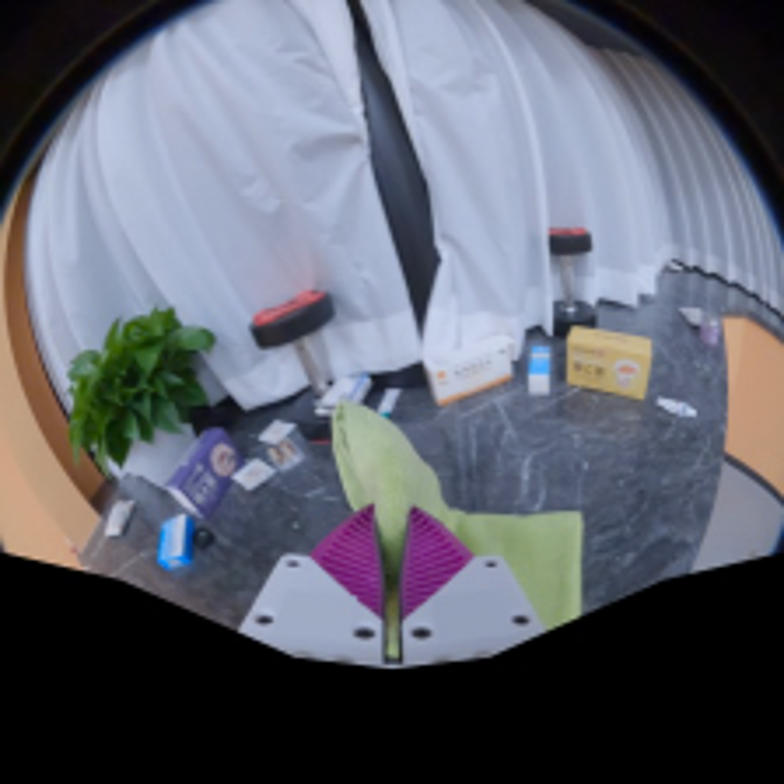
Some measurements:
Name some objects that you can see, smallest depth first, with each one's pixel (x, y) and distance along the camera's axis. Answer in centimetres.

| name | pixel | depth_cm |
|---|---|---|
| blue white small box | [176, 533] | 40.9 |
| yellow box | [603, 362] | 45.2 |
| purple box | [201, 481] | 47.9 |
| red black dumbbell | [292, 323] | 48.0 |
| small white packet | [253, 474] | 55.4 |
| red black dumbbell | [565, 243] | 55.5 |
| blue white small box | [540, 355] | 56.5 |
| white orange box | [491, 362] | 57.6 |
| small white packet | [285, 456] | 58.3 |
| small white packet | [390, 397] | 65.6 |
| small white packet | [278, 428] | 67.8 |

